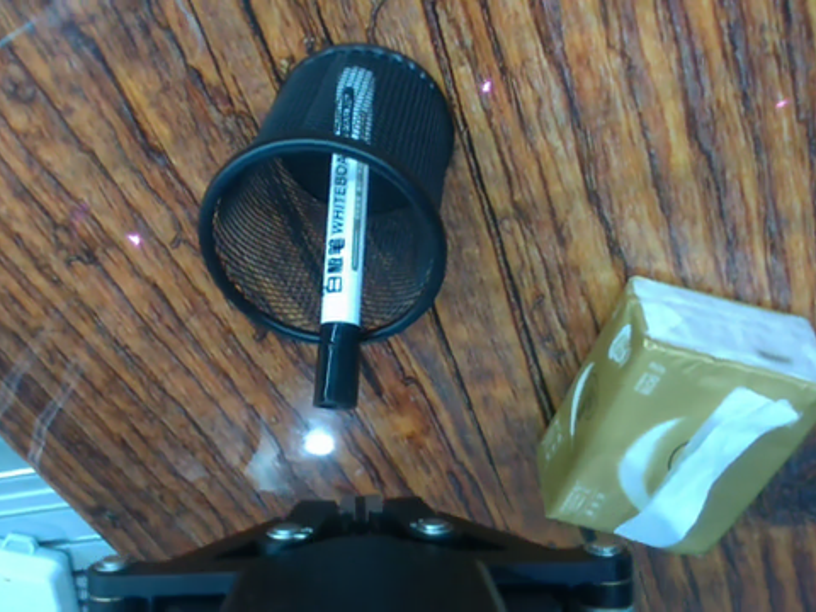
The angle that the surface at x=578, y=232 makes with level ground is 0 degrees.
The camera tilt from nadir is 40 degrees.
